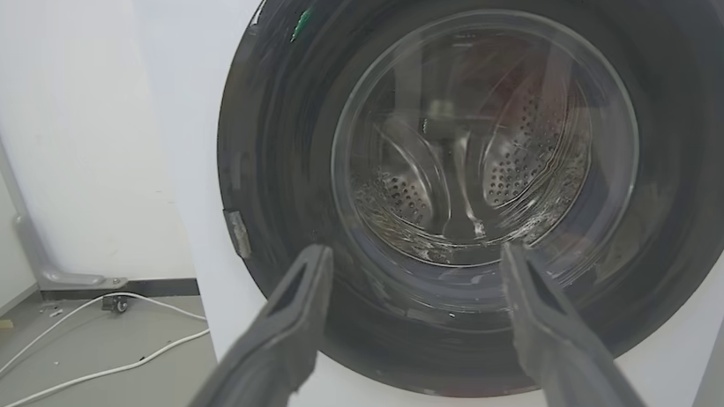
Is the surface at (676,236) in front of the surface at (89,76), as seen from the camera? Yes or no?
Yes.
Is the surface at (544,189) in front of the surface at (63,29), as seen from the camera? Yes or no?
Yes.
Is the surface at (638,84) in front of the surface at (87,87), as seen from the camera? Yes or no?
Yes.
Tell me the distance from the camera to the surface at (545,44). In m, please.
0.383
